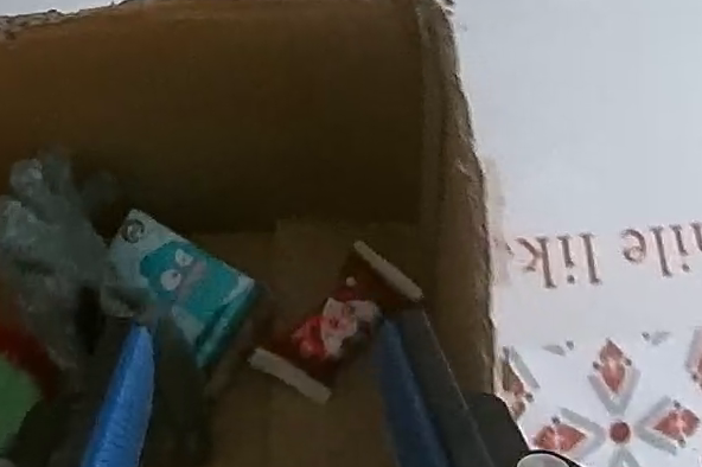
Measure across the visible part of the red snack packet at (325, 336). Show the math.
Physical span: about 6.5 cm
Edge pixels: (283, 382), (393, 265)
Span in pixels = sqrt((393 - 283)^2 + (382 - 265)^2) = 161 px
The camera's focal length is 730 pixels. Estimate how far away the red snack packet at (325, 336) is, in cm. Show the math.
Depth = focal length * physical span / span in pixels = 730 * 6.5 / 161 = 29.5 cm
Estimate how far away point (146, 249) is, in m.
0.300
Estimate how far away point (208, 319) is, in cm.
28.0
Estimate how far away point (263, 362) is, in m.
0.280
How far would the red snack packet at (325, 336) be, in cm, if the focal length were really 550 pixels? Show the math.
Depth = focal length * physical span / span in pixels = 550 * 6.5 / 161 = 22.2 cm
